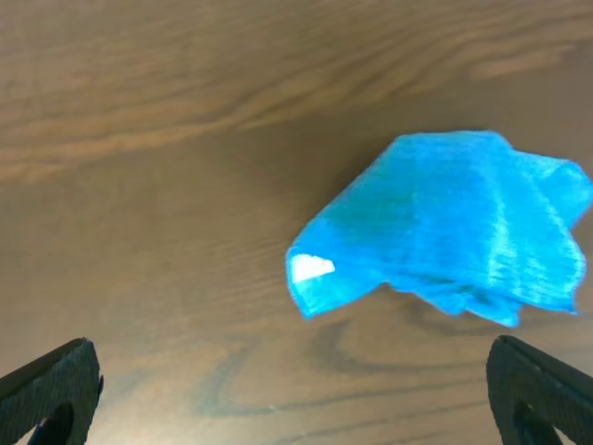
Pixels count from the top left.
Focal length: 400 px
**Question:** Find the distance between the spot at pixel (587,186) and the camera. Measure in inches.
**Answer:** 13.7 in

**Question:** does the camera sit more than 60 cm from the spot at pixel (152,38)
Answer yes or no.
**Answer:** No

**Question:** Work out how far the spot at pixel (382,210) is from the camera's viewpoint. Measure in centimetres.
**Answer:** 31.6 cm

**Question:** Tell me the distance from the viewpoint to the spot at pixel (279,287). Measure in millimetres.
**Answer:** 319 mm

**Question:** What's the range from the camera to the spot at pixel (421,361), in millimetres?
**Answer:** 309 mm

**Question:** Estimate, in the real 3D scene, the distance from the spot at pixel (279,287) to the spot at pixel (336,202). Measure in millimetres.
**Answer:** 82 mm

